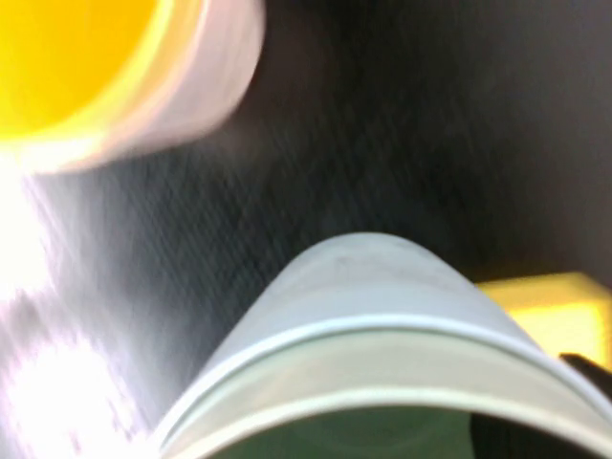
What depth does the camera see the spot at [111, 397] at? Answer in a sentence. The depth is 26.0 cm.
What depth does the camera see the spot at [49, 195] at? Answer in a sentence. The depth is 25.2 cm.
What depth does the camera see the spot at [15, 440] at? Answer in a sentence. The depth is 26.9 cm.
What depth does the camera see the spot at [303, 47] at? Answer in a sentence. The depth is 22.8 cm.
